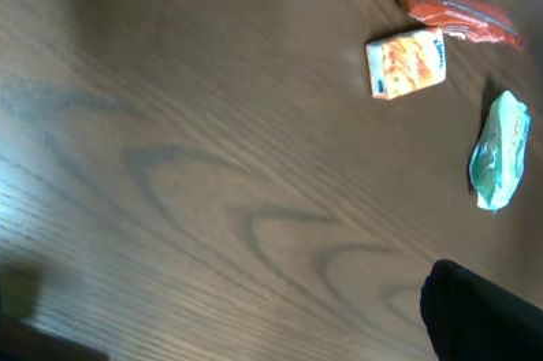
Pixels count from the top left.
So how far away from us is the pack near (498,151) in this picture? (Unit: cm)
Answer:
48.1 centimetres.
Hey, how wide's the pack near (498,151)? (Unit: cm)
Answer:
5.8 centimetres.
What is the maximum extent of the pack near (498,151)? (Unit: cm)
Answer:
12.5 centimetres.
